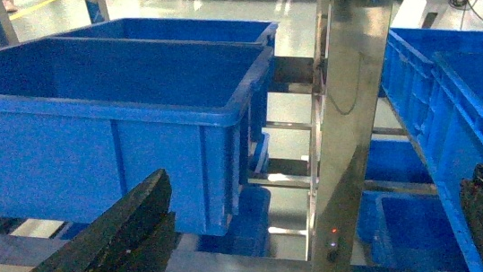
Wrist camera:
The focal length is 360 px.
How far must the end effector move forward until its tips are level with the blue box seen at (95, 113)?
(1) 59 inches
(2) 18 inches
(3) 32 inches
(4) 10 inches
4
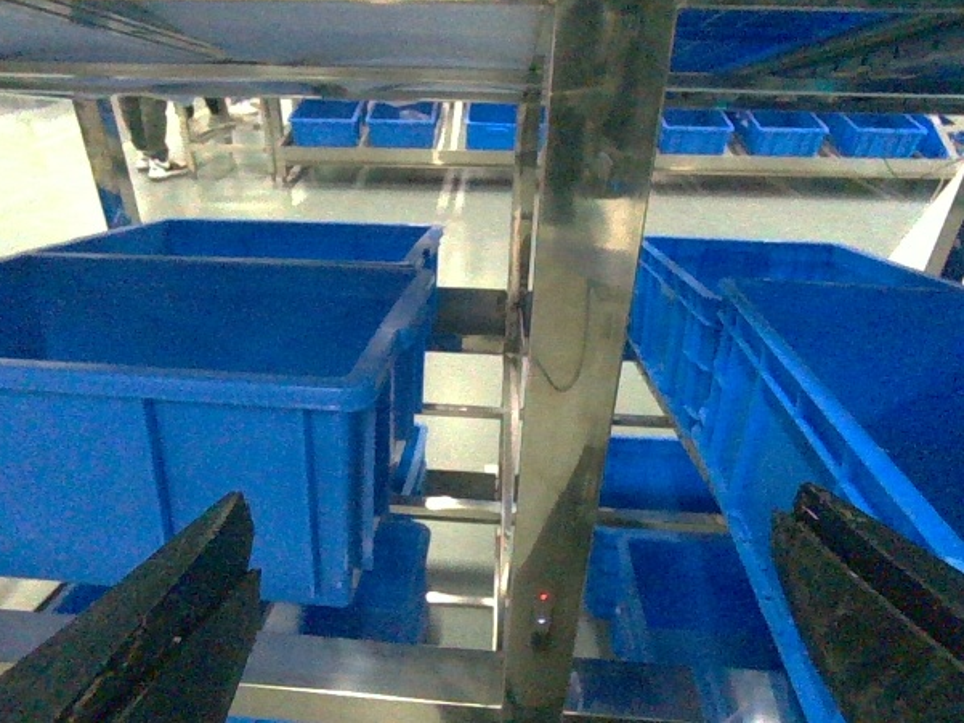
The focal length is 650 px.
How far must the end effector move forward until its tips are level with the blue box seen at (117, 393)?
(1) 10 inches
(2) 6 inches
1
